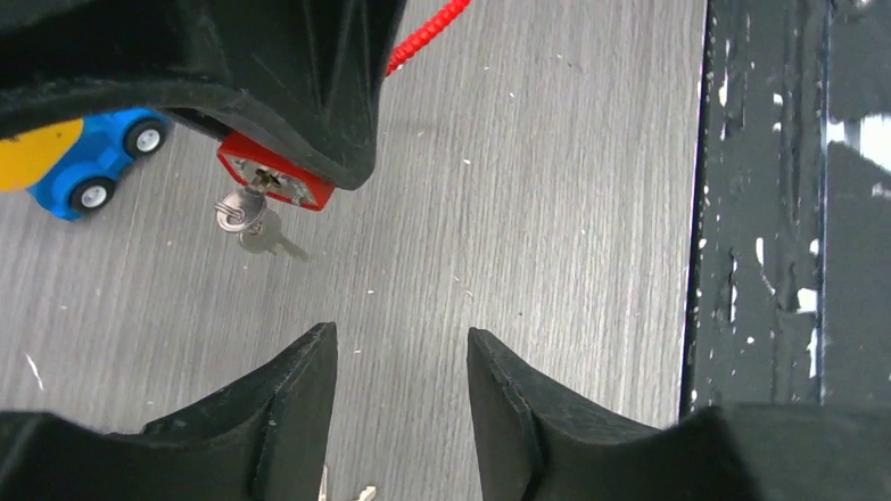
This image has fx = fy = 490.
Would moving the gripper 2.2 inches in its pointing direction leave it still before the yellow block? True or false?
True
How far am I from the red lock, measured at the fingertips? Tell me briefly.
Straight-line range from the fingertips to the red lock: 2.0 inches.
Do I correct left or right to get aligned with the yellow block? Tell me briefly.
Aligning the TCP with the yellow block requires a shift to the left.
